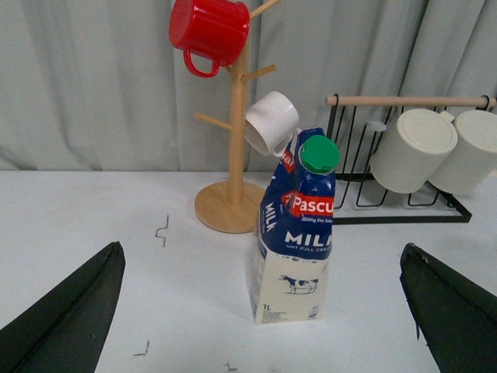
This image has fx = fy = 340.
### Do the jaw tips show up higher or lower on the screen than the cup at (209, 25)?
lower

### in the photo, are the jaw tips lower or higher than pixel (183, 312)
higher

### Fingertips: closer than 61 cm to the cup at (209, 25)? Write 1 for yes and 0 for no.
1

